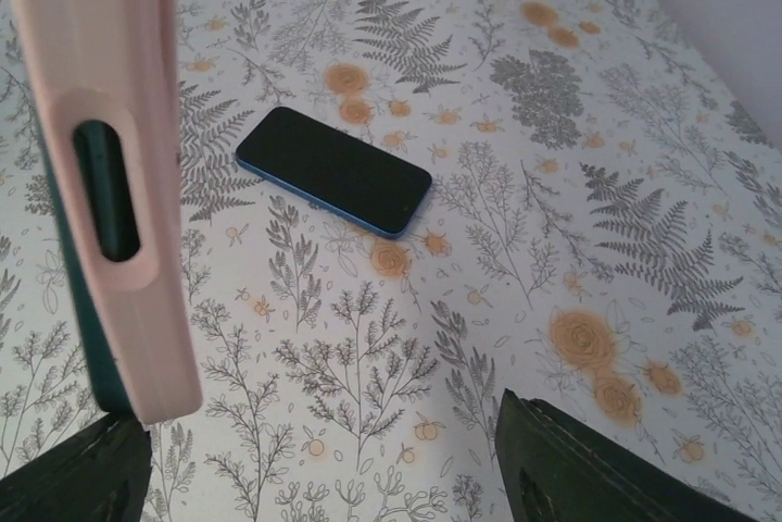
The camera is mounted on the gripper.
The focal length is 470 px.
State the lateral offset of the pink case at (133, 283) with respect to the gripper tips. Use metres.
0.029 m left
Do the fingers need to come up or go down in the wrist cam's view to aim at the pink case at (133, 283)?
up
